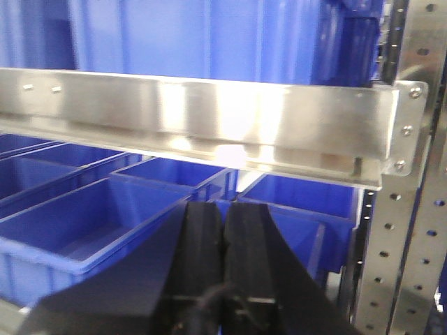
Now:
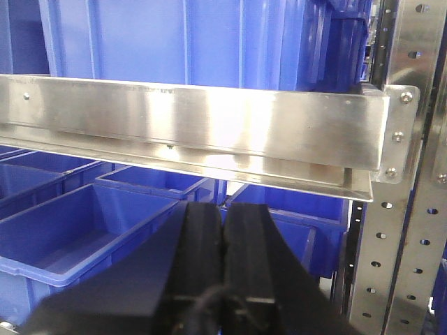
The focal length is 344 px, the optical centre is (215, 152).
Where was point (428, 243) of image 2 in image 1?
[435, 234]
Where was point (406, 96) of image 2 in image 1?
[415, 91]
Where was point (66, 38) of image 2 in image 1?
[90, 36]
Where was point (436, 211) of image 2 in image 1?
[443, 203]
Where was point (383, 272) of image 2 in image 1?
[391, 262]
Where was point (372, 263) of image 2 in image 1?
[381, 253]
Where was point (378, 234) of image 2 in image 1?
[387, 224]
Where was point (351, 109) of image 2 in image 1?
[362, 102]
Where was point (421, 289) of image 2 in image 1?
[428, 280]
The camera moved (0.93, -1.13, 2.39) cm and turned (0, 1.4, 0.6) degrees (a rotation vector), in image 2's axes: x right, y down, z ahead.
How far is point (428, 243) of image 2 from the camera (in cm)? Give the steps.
Same point in image 1: (435, 234)
Lens distortion: small
With the camera's turn undone = (435, 234) rotated by (0, -1.4, -0.6) degrees = (424, 231)
Shift in y = 231 - 243 = -12 px
Pixels from centre = 231 - 152 = 79 px
Depth = (focal length × move down - pixels from centre × move ahead) / shift = (344 × (-1.13) - 79 × 2.39) / (-12) = (-388.72 - 188.81) / (-12) = -577.53 / (-12) = 48.1 cm
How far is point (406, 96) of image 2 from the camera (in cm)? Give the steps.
Same point in image 1: (415, 91)
Lens distortion: small
With the camera's turn undone = (415, 91) rotated by (0, -1.4, -0.6) degrees = (403, 90)
Shift in y = 90 - 96 = -6 px, too small to triangulate
Estimated depth ≈ 41.3 cm
